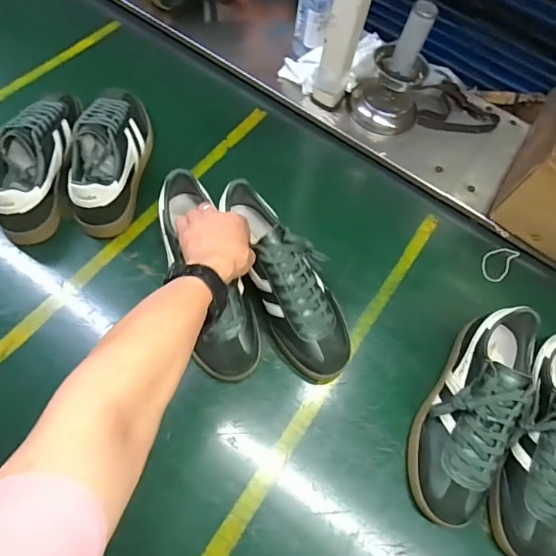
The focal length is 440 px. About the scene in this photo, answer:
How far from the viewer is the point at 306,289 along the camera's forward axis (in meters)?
0.543

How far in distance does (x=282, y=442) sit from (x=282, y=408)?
0.129 feet

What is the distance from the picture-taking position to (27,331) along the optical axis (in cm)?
56.2

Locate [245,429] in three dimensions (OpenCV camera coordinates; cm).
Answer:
(-3.9, 18.4, 53.3)

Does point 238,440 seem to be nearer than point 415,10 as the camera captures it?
Yes

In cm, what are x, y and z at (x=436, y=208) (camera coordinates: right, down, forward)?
(26.9, -11.8, 74.4)

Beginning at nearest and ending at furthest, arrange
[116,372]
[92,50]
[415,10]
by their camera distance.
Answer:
[116,372] → [415,10] → [92,50]

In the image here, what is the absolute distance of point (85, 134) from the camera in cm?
59.8

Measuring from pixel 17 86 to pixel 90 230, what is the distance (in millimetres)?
347

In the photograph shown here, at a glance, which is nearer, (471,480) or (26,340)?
(471,480)

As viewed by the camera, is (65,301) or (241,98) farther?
(241,98)

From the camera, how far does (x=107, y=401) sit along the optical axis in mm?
274

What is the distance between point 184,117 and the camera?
2.716ft

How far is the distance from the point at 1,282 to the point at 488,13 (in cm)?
185.7

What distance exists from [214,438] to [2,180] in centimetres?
44.6

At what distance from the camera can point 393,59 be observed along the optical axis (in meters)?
0.692

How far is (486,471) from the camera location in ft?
1.598

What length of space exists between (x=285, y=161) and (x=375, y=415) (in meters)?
0.482

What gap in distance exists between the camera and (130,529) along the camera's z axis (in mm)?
475

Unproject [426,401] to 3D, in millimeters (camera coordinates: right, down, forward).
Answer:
(191, 159, 566)

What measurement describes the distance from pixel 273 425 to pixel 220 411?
0.222ft

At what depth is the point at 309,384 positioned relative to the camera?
0.562m

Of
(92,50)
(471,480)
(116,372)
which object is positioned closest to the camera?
(116,372)
